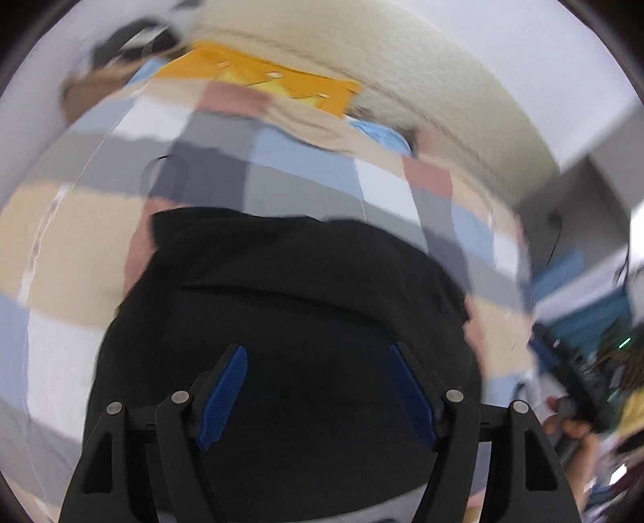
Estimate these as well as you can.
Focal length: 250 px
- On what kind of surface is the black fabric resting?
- It is resting on a bed with a multicoloured checked cover.
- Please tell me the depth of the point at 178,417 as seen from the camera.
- Approximately 60 millimetres.
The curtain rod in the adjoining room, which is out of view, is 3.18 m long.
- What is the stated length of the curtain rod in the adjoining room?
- 3.18 m
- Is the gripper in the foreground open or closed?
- It is open.
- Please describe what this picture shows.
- A gripper with black and blue fingers is positioned over a piece of black fabric on a checked bed cover, with a yellow item near the headboard and a person's hand holding a dark device at the right.
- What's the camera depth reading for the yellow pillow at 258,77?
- Approximately 514 millimetres.
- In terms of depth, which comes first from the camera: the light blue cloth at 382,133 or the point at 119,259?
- The point at 119,259.
